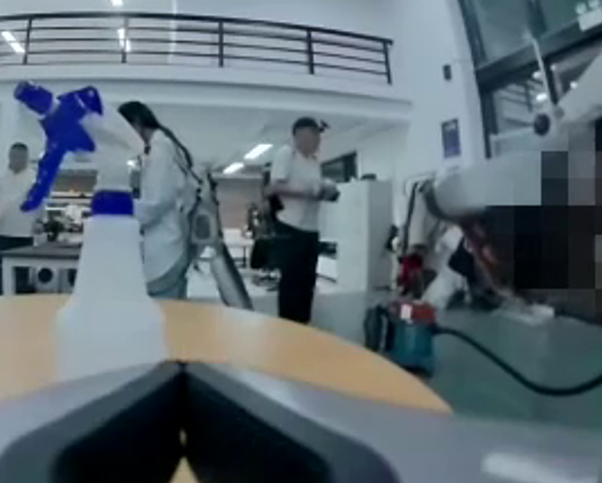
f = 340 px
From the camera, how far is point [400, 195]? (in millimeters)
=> Approximately 4303 mm
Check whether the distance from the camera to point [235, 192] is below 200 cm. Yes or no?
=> No
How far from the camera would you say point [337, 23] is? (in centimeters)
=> Approximately 391.3 cm
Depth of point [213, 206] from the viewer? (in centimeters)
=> Approximately 156.0 cm
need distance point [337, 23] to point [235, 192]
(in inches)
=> Approximately 111.6 in
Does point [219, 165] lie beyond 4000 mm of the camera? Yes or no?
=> Yes
